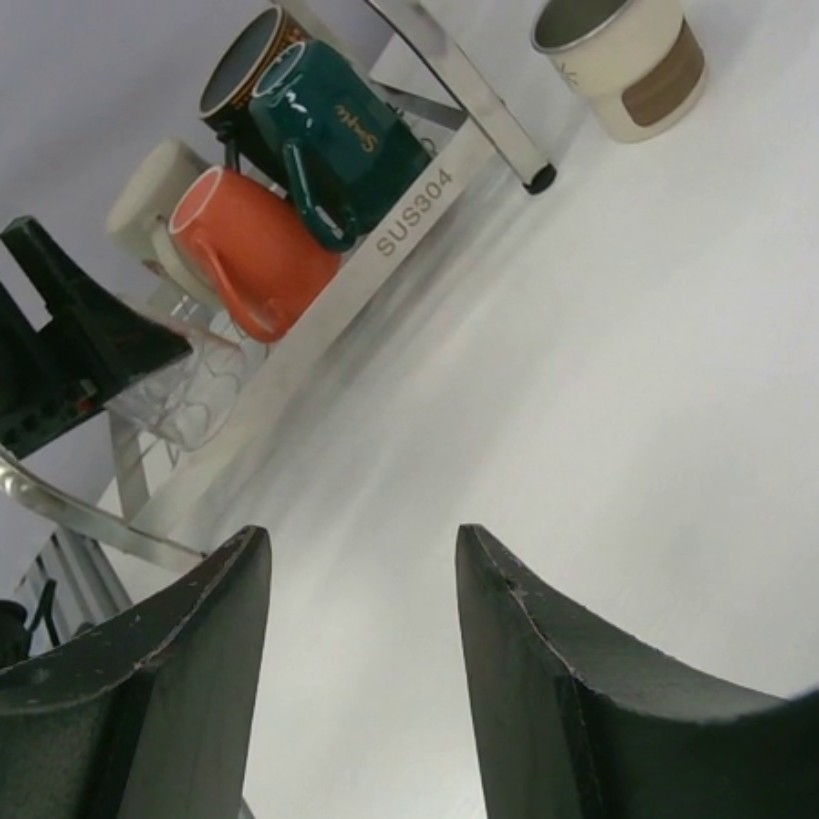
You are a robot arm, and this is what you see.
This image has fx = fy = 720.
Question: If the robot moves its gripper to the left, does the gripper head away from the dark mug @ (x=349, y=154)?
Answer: nope

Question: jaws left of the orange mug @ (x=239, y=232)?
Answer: nope

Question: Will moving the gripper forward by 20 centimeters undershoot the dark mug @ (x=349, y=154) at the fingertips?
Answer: yep

